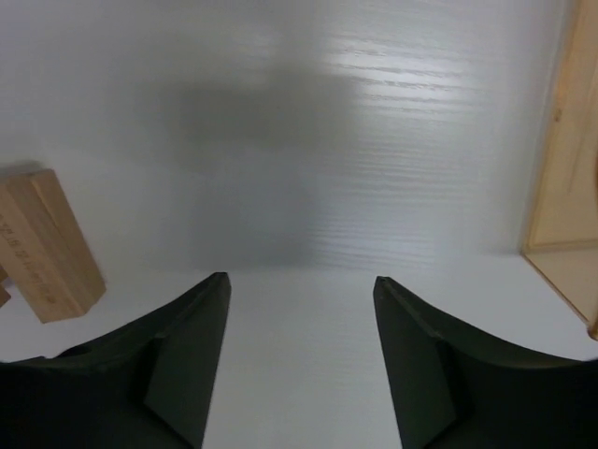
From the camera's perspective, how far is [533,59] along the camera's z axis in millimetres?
163

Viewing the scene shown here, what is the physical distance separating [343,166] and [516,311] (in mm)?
147

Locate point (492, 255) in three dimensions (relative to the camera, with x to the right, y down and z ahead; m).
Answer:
(0.107, 0.015, 0.210)

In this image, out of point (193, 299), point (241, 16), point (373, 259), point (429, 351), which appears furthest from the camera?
point (373, 259)

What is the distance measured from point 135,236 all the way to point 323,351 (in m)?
0.135

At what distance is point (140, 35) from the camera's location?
0.508 ft

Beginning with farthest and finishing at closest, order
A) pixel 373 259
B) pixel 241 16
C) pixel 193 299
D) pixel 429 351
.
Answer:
pixel 373 259 → pixel 241 16 → pixel 193 299 → pixel 429 351

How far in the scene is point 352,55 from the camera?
161 mm

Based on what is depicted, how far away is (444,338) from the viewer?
0.082m

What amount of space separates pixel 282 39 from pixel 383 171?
7.7 cm

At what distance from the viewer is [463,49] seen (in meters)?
0.160

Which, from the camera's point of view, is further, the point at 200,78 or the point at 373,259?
the point at 373,259

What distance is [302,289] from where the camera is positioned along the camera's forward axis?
0.714ft

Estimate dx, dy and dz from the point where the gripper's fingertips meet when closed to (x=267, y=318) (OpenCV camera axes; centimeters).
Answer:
(-2.1, 3.3, 7.8)

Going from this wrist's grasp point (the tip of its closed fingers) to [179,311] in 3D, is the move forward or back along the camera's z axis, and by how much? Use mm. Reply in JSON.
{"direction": "back", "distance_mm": 48}

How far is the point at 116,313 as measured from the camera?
8.75 inches

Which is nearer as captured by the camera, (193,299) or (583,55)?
(193,299)

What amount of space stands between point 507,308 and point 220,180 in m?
0.189

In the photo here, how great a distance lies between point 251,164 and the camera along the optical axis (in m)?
0.182

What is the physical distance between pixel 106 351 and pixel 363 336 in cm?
18.5

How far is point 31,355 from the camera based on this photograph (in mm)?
236

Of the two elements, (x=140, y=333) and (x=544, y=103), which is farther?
(x=544, y=103)

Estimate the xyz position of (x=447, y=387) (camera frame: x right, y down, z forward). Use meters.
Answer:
(0.029, 0.032, 0.075)

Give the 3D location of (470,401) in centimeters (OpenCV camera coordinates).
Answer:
(2.9, 3.0, 6.4)

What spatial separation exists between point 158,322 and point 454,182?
0.514ft

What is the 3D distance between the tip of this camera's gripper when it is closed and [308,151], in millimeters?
67

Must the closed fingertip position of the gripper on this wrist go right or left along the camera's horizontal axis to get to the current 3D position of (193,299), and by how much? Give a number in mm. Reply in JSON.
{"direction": "left", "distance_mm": 31}
